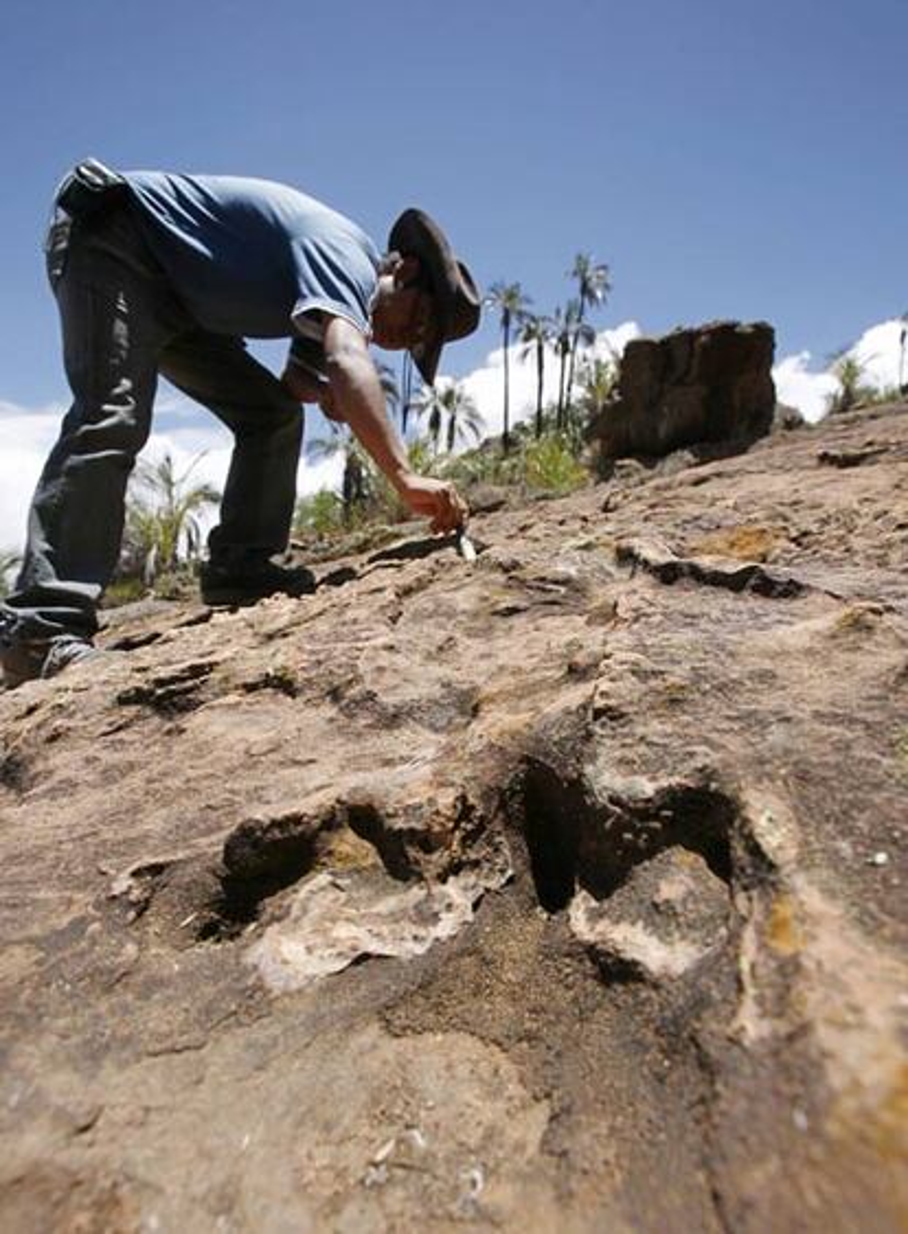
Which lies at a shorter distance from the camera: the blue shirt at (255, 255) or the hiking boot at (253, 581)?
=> the blue shirt
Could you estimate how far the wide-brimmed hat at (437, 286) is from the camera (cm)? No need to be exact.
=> 235cm
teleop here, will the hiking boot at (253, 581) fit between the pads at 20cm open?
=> yep
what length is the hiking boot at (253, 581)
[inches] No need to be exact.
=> 10in
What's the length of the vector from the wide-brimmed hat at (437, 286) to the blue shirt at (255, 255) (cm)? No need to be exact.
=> 40cm
